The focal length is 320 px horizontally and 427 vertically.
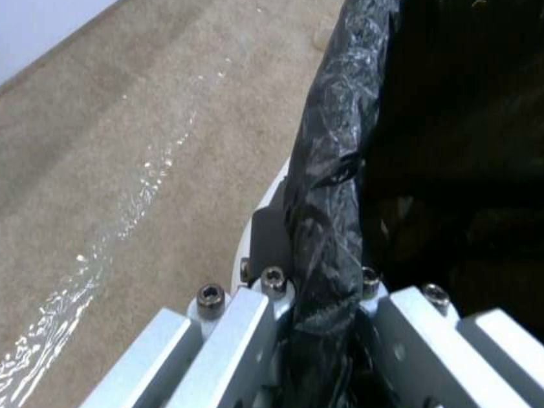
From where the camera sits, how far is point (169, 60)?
2.151 ft

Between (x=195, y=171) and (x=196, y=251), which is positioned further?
(x=195, y=171)

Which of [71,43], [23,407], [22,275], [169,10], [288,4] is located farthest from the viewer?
[288,4]

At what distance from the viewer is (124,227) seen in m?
0.483

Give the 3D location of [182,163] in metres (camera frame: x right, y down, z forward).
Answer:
(-0.158, -0.054, 0.561)

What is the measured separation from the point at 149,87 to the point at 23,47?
0.653 ft

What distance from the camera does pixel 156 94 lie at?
0.609m

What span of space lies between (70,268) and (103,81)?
28.5 centimetres

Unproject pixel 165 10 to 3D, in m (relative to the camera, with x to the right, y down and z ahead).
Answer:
(-0.244, -0.332, 0.717)

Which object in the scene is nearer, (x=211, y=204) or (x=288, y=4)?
(x=211, y=204)

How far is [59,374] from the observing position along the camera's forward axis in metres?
0.384

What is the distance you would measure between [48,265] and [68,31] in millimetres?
348

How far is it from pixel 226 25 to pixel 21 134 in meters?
0.459

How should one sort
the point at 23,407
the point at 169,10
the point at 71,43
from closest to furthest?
1. the point at 23,407
2. the point at 71,43
3. the point at 169,10

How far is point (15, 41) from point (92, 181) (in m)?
0.208

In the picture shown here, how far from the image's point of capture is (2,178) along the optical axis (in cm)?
46.0

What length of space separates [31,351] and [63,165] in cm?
21.6

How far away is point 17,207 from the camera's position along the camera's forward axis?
449 millimetres

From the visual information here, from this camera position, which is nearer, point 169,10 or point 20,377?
point 20,377

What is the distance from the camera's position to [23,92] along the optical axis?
1.726 feet

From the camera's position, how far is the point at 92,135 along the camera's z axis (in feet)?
1.745

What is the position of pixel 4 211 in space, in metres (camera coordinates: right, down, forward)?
(-0.380, 0.008, 0.442)

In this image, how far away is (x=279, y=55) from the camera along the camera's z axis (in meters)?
0.767
